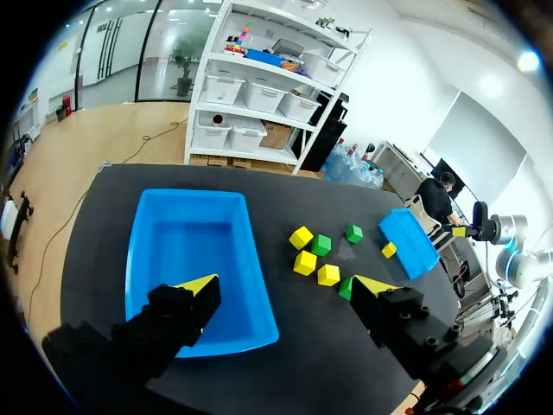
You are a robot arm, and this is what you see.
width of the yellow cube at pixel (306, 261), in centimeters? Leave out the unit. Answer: 3.7
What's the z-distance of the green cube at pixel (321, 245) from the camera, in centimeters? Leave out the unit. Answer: 34.6
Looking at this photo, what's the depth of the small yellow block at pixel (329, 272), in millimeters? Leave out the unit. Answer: 309
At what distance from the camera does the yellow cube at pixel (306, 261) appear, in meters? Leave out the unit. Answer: 0.306
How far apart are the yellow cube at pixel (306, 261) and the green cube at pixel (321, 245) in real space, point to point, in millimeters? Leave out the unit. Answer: 56
